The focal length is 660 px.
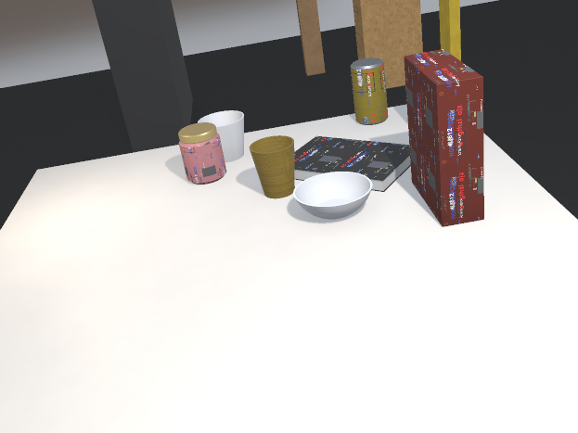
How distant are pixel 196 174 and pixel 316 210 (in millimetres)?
305

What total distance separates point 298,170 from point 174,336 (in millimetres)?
443

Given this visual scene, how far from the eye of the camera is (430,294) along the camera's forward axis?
0.811m

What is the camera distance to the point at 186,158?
118.5 centimetres

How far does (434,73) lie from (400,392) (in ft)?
1.445

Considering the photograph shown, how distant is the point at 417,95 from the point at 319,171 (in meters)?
0.244

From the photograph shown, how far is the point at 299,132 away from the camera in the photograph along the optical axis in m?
1.374

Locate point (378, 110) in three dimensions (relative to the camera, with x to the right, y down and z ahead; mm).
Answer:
(180, -212, 1333)

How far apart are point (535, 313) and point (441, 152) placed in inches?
10.02

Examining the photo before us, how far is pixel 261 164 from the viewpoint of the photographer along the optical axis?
1.079 meters

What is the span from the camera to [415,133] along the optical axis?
3.310 ft

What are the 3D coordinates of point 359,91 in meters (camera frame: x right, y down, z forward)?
(0.140, -0.249, 1.320)

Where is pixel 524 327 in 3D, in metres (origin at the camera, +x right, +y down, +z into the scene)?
(0.259, 0.122, 0.733)

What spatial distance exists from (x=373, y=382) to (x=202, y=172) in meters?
0.611

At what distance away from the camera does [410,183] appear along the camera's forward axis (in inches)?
42.88

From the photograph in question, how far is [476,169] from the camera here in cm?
91.3

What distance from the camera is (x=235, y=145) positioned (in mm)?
1270

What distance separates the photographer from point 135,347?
0.800m
